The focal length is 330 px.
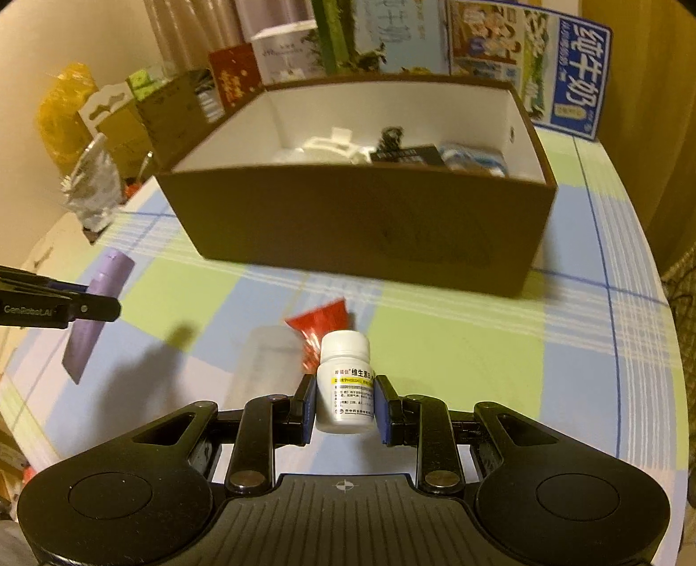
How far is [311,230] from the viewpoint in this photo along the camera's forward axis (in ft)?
0.901

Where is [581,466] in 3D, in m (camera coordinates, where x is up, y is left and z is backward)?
(-0.038, -0.050, -0.049)

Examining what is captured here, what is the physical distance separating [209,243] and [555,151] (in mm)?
504

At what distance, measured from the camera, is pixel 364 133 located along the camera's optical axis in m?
0.440

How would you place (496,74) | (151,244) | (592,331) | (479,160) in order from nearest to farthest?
(592,331) → (479,160) → (151,244) → (496,74)

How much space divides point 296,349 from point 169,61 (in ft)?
6.737

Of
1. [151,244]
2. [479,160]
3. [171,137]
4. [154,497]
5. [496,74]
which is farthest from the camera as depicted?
[171,137]

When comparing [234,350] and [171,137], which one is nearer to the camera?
[234,350]

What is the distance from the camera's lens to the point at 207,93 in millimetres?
1272

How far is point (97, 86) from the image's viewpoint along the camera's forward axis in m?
1.040

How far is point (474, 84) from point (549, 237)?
0.207 m

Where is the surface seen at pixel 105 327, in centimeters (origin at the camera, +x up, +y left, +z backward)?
(-4.7, 28.3, -31.2)

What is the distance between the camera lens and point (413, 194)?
218mm

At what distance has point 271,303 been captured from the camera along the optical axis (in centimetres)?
30.3

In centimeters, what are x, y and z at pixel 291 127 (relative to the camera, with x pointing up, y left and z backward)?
(23.6, 8.5, -46.2)

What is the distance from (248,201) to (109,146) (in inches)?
48.18

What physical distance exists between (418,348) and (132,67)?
212.6 cm

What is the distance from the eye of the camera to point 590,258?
28.0cm

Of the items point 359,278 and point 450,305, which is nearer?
point 450,305

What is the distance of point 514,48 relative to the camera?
1.276ft

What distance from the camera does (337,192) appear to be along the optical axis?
0.770ft

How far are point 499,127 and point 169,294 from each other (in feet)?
1.475

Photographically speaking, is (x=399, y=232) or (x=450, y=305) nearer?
(x=399, y=232)
